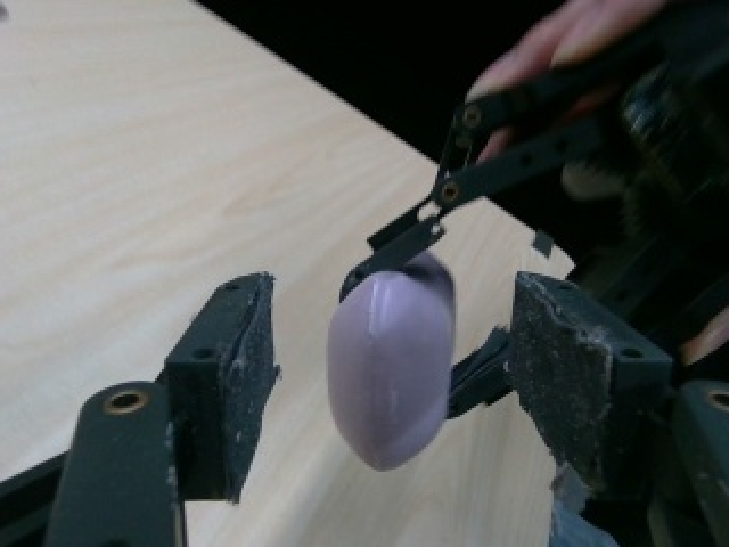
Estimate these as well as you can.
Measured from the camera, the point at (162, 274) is 26.4cm away.
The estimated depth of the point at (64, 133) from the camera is 30.8cm.
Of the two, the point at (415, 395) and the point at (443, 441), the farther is the point at (443, 441).
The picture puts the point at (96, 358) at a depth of 21.4cm.
